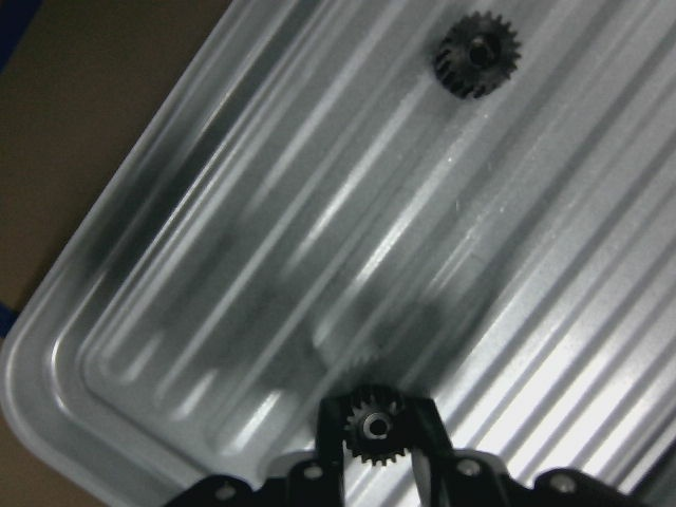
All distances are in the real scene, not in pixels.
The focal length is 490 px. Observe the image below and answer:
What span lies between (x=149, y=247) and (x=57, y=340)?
41 millimetres

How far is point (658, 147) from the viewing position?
0.480ft

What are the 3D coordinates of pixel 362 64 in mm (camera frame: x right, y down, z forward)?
(7, -56, 145)

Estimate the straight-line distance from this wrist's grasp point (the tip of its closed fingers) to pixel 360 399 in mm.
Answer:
19

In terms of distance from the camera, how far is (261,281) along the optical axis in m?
0.15

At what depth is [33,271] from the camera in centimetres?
15.3

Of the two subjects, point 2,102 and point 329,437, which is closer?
point 329,437

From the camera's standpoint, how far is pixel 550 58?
0.473ft

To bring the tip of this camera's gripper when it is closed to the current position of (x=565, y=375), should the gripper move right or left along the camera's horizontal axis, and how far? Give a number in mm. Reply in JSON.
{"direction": "right", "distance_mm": 58}

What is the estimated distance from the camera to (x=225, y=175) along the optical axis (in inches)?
5.81

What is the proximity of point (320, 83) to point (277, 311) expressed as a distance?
0.07 m

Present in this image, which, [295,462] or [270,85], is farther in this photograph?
[270,85]

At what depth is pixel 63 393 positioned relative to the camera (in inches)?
5.99

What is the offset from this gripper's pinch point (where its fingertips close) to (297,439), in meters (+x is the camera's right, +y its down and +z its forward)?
(-0.025, 0.001, -0.005)

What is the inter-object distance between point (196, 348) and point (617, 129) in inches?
5.64

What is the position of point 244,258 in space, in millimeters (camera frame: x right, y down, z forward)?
(-29, 1, 150)

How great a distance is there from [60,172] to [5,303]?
0.04m

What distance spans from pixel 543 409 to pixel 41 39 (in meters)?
0.19

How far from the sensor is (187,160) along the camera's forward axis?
14.7 centimetres

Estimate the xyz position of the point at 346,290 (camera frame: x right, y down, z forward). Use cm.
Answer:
(0.2, 1.1, 15.1)

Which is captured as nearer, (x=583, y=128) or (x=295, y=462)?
(x=295, y=462)

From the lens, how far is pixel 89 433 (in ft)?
0.50

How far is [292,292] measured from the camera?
151 millimetres

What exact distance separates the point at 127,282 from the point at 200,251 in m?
0.02
